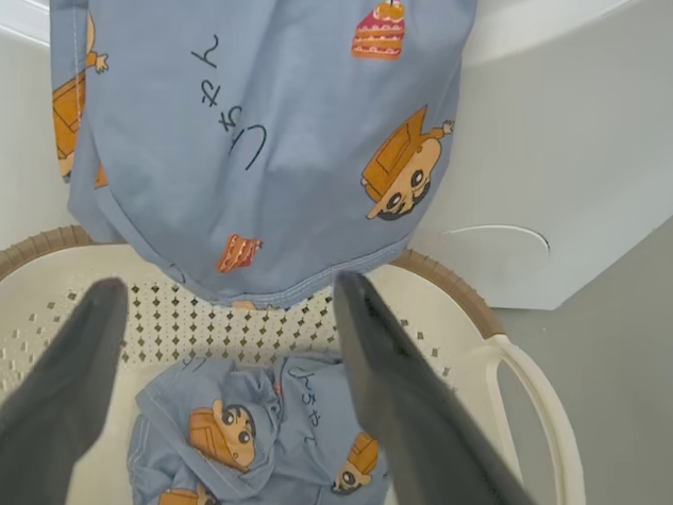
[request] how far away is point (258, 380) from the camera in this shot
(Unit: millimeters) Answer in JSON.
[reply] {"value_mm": 346}
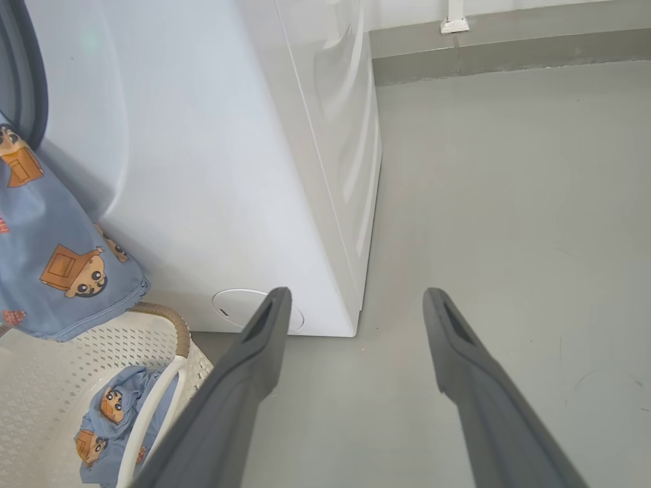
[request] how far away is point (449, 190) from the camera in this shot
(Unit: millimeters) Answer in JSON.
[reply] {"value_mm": 544}
